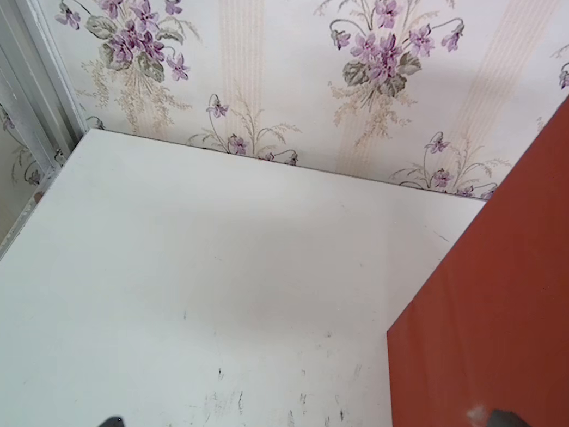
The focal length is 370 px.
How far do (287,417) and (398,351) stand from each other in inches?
3.64

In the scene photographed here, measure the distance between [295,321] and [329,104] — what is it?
20.2 cm

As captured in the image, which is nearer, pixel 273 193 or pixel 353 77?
pixel 353 77

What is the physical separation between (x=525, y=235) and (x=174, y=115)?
35.4 centimetres

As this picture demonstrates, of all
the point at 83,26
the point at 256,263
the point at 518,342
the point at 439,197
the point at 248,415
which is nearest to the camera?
the point at 518,342

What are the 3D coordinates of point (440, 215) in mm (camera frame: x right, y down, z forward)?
(167, 2, 378)

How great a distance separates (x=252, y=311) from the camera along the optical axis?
303mm

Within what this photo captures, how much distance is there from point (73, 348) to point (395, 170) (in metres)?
0.341

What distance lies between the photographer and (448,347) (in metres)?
0.192

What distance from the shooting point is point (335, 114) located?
376 millimetres

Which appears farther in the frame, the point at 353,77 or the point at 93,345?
the point at 353,77

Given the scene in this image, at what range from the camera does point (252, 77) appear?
0.361 m

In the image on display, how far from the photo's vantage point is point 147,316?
11.61 inches

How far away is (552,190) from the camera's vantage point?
0.127 metres

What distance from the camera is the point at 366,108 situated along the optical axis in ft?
1.205

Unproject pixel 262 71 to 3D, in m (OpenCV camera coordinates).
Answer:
(-0.019, -0.126, 0.356)

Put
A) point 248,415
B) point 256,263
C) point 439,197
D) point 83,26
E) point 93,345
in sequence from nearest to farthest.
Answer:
point 248,415 < point 93,345 < point 256,263 < point 83,26 < point 439,197

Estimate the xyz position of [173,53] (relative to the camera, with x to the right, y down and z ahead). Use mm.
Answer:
(-102, -139, 356)

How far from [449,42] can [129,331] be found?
0.346 metres

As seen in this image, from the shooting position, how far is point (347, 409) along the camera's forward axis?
0.262m

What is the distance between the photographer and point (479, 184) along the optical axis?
1.349 feet

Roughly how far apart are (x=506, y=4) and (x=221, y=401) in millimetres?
363

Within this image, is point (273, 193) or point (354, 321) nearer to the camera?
point (354, 321)
